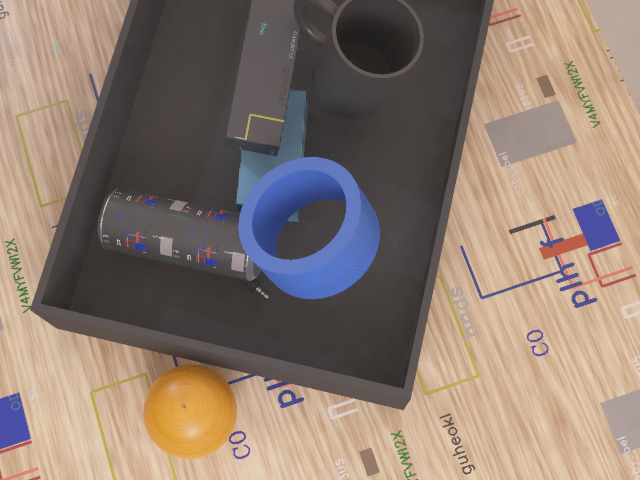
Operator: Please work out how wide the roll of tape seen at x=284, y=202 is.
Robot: 4.3 inches
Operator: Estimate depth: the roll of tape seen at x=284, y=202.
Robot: 30.2 inches
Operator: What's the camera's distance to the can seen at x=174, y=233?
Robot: 30.6 inches
